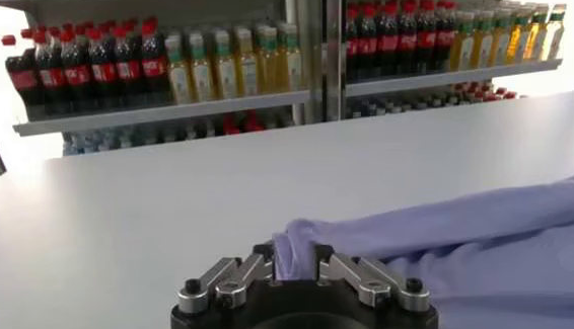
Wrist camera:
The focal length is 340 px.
Could you figure out which of the point at (450,119) and the point at (132,286) is farther away?
A) the point at (450,119)
B) the point at (132,286)
A

As seen in the photo, which lies farther from the camera: the point at (0,73) or the point at (103,131)?
A) the point at (0,73)
B) the point at (103,131)
A

Find out if the point at (14,197) is farther than 30 cm from the camera
A) Yes
B) No
A

What is the range offset of the point at (406,62) behind the point at (152,304)?
A) 91 cm
B) 131 cm
A

